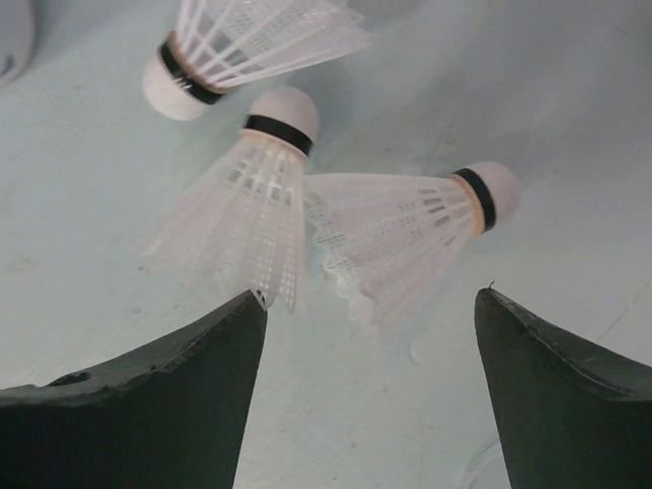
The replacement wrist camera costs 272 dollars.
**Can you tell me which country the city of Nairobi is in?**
Nairobi is in Kenya.

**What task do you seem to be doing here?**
I seem to be reaching down to pick up a shuttlecock.

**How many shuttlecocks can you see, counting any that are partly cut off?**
I can see three shuttlecocks.

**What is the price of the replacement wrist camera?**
272 dollars

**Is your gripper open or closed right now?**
It's open.

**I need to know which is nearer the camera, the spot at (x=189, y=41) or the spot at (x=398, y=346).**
The spot at (x=189, y=41)

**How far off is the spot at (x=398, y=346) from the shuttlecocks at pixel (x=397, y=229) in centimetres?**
Roughly 6.6 centimeters

